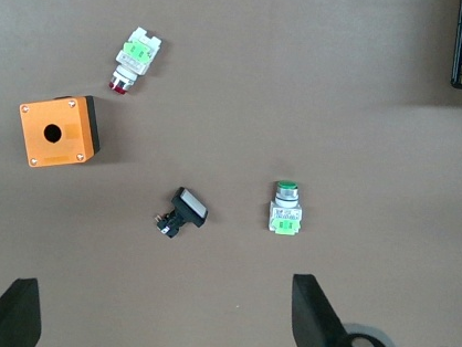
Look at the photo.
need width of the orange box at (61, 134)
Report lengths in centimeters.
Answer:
8.7
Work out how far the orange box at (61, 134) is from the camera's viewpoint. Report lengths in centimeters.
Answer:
52.2
